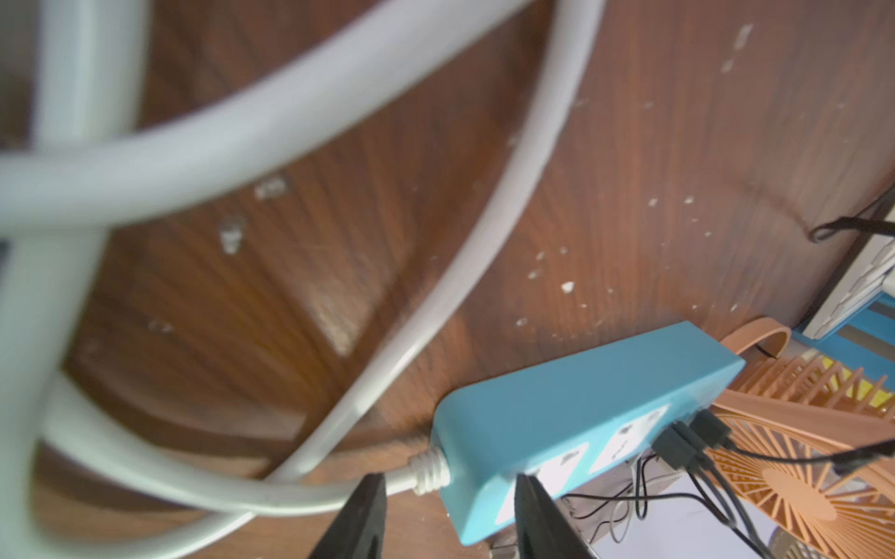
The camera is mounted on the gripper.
In the tool frame, the power strip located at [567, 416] is offset from the fingertips by 43 mm right, 0 mm up and 19 mm forward.
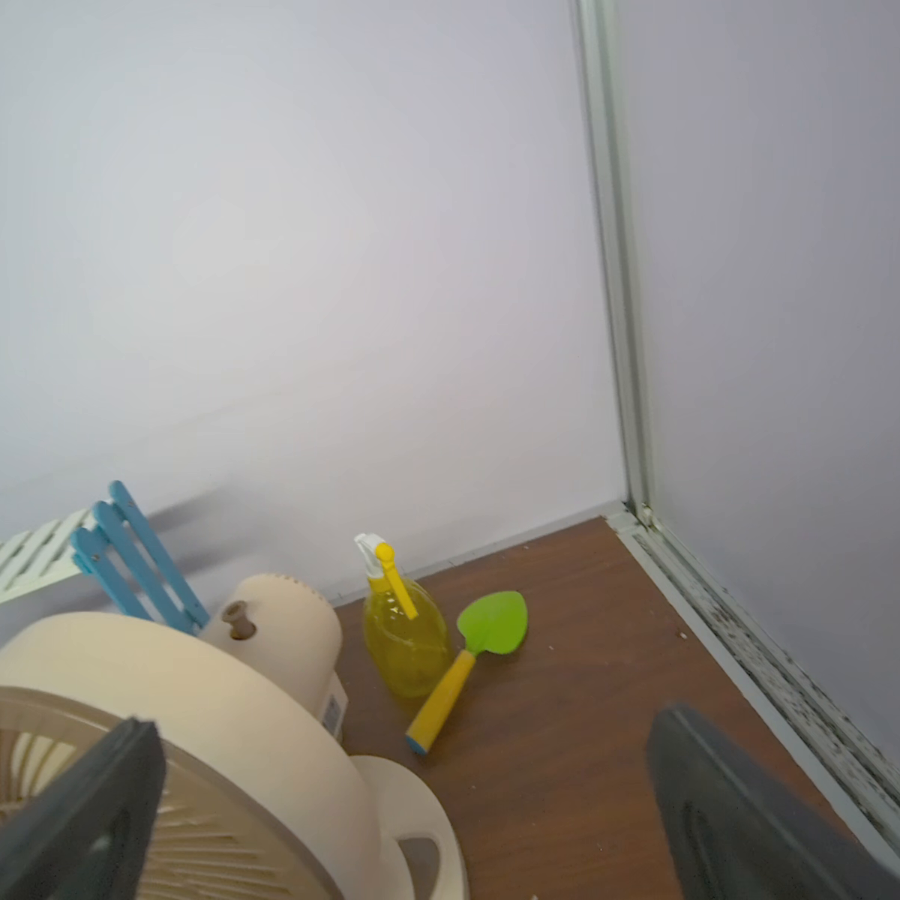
In the tool frame, the small white desk fan is offset from the fingertips by 38 mm left, 119 mm down and 54 mm forward.
